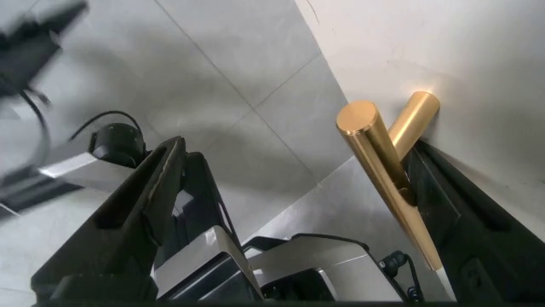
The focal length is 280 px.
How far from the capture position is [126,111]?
0.736m

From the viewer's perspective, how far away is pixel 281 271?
74.5 centimetres

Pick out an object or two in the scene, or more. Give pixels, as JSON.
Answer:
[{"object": "handle", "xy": [387, 170]}]

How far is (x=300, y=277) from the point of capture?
2.375 feet
